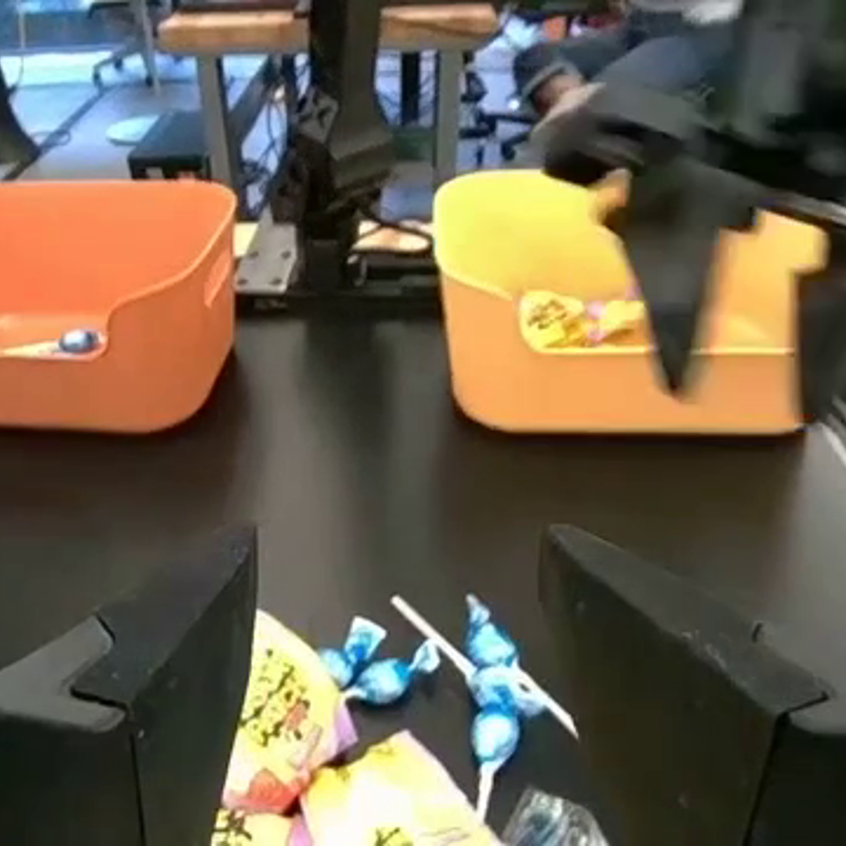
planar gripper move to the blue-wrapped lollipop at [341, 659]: Left 6 millimetres and down 175 millimetres.
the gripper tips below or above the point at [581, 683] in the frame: Above.
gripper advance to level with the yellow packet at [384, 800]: 138 millimetres.
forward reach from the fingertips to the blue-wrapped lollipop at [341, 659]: 214 millimetres.
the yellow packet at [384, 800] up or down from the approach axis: Down.
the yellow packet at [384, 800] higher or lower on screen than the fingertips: Lower.
